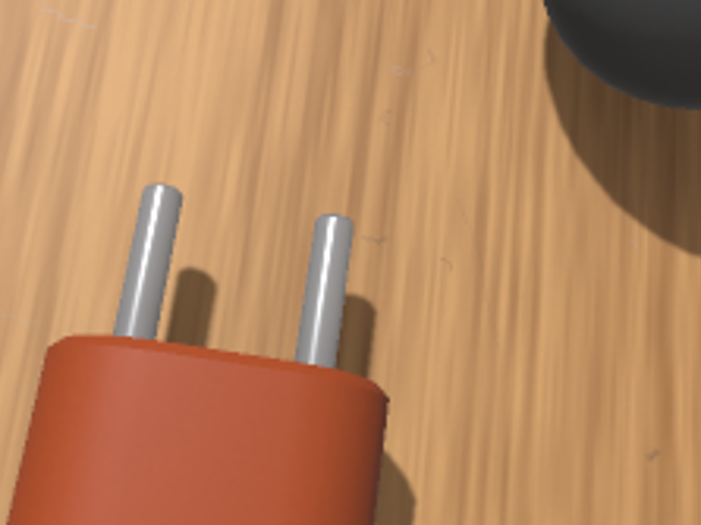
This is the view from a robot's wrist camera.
### how much behind the charger at (193, 504) is the point at (649, 498)
Reply in plain English.
It's 3.1 centimeters farther away.

### how much behind the point at (356, 394) is the point at (256, 271)
Reply in plain English.
It's 2.3 centimeters farther away.

### How far from the camera would you say the point at (391, 523) is? Reply in plain English.
Around 12.6 centimeters.

### Along the viewing direction, how far away is the point at (218, 33)? Reply in plain English.
Somewhere near 13.7 centimeters.

